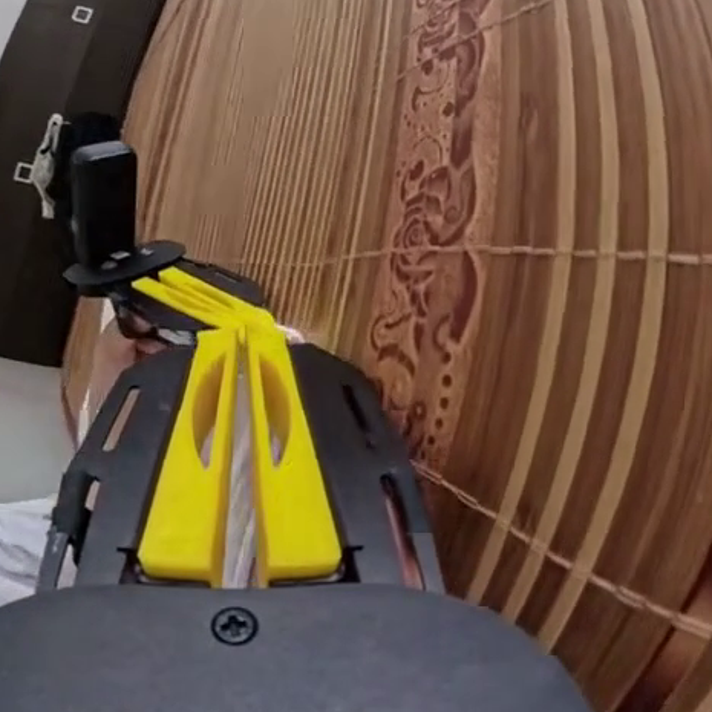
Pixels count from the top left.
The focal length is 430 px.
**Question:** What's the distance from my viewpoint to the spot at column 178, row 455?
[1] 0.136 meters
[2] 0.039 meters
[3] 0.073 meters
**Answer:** 3

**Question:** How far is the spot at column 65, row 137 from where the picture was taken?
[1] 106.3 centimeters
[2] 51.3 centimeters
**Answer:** 1

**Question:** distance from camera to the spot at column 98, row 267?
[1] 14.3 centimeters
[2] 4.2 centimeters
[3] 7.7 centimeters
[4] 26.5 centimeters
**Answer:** 4

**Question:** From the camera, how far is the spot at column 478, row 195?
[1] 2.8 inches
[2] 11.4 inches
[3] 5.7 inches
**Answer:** 3

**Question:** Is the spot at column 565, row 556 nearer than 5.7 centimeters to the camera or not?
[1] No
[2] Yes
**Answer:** 1

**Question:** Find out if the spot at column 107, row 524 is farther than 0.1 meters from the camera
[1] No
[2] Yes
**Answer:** 1

